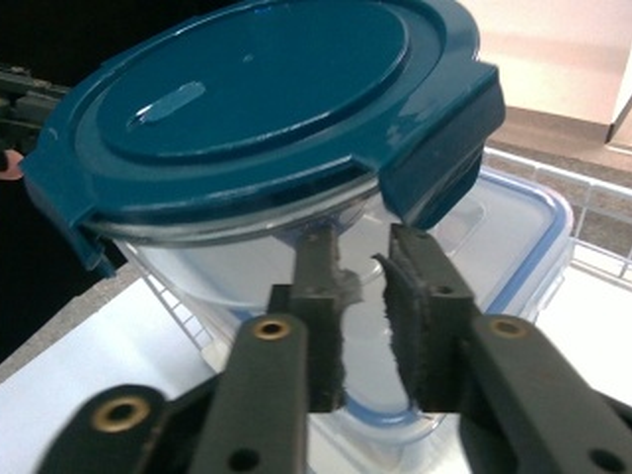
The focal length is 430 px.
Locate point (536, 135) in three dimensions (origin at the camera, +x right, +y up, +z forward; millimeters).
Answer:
(833, 385, 1600)

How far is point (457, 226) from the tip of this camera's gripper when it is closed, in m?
0.081

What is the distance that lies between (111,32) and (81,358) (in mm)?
882

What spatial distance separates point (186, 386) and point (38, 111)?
1.099 ft

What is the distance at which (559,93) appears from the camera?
155.1 centimetres

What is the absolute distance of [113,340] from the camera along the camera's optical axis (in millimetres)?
519

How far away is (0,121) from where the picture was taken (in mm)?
198

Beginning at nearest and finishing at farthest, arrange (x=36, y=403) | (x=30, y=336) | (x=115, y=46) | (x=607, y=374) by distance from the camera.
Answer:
1. (x=607, y=374)
2. (x=36, y=403)
3. (x=115, y=46)
4. (x=30, y=336)

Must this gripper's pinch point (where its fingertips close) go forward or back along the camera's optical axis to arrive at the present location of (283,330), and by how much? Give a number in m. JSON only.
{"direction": "back", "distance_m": 0.043}

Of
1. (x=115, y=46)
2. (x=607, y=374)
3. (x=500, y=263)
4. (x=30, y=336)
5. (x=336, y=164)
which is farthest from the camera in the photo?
(x=30, y=336)

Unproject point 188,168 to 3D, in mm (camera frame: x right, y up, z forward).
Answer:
(-34, 18, 114)

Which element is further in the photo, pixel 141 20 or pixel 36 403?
pixel 141 20

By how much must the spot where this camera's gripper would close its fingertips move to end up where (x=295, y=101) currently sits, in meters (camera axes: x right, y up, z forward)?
(-0.017, 0.045, 0.011)

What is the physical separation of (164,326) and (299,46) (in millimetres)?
433

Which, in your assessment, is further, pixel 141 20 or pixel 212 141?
pixel 141 20

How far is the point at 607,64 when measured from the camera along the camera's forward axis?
139.8cm

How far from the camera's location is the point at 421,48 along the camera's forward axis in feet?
0.469

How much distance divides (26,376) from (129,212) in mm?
534

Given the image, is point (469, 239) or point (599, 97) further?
point (599, 97)

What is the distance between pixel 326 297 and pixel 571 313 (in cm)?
43.9

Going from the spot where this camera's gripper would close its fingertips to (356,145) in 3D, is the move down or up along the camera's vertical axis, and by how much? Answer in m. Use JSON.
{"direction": "up", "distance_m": 0.027}

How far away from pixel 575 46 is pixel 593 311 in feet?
4.493

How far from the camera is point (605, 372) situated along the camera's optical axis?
0.382 m

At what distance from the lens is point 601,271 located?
0.453 metres

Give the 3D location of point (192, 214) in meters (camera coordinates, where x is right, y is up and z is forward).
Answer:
(-0.028, 0.005, 0.097)

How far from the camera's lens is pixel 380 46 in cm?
13.9

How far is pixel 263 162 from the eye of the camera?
10.3cm
